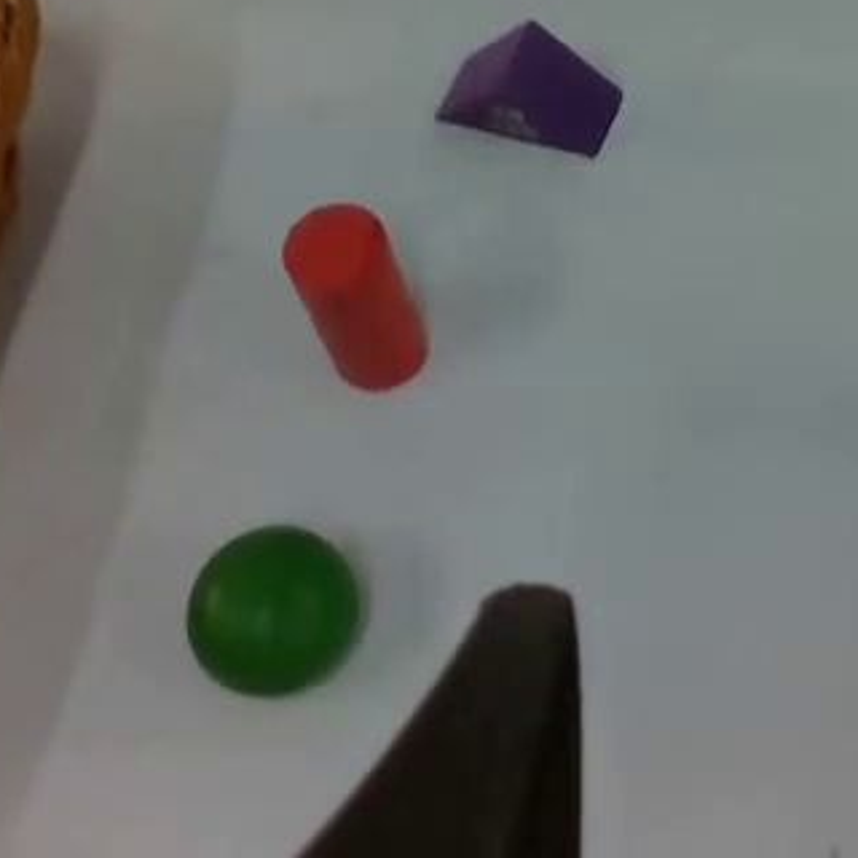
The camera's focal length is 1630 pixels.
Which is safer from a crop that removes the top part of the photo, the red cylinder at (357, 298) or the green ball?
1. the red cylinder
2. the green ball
2. the green ball

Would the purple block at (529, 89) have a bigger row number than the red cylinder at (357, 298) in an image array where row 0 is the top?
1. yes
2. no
2. no

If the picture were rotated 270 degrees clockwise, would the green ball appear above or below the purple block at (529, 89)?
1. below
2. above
1. below

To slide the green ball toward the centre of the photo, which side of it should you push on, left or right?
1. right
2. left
2. left

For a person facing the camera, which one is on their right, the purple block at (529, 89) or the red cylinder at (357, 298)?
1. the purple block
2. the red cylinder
2. the red cylinder

